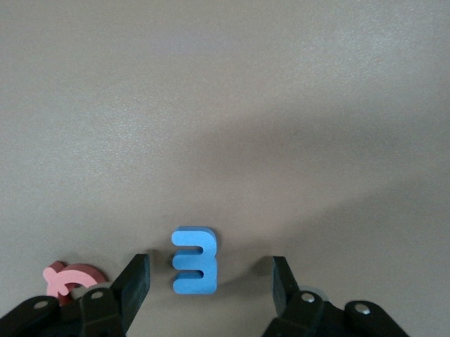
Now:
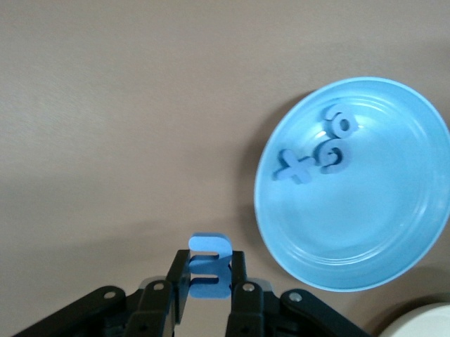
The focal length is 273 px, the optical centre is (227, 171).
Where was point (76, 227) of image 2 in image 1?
[241, 169]
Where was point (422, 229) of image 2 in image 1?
out of view
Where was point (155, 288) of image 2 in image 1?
on the gripper
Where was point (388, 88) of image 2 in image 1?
out of view
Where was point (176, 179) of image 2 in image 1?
[385, 54]
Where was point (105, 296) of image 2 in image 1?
on the gripper
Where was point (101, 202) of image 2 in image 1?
[272, 120]
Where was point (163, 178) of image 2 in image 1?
[364, 58]
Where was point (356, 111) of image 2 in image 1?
out of view
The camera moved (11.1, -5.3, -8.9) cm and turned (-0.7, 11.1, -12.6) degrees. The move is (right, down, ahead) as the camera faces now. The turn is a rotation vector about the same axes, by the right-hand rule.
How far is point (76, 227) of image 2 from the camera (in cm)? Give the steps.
In image 1: (241, 169)
Lens distortion: small
Corrected for the turn = (241, 169) rotated by (0.7, -11.1, 12.6) degrees = (189, 163)
Shift in x = 189 - 76 = 113 px
Pixels from centre = 189 - 227 = -38 px
Depth = (focal length * move right - pixels from centre * move ahead) / shift = (273 * 11.1 - (-38) * (-8.9)) / 113 = (3030.3 - 338.2) / 113 = 2692.1 / 113 = 23.8 cm
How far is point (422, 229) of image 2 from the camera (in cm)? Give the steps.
In image 1: out of view, so can't triangulate
Depth: about 26.7 cm
